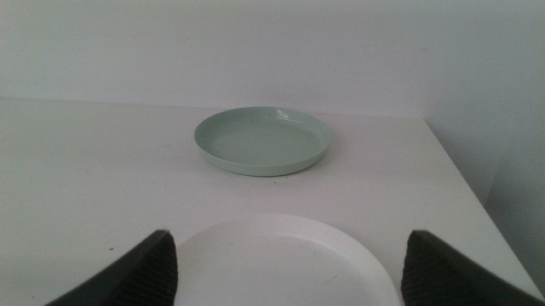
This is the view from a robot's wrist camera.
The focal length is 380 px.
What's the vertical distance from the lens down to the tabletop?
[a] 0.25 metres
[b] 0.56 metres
a
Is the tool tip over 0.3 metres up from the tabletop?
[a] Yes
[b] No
b
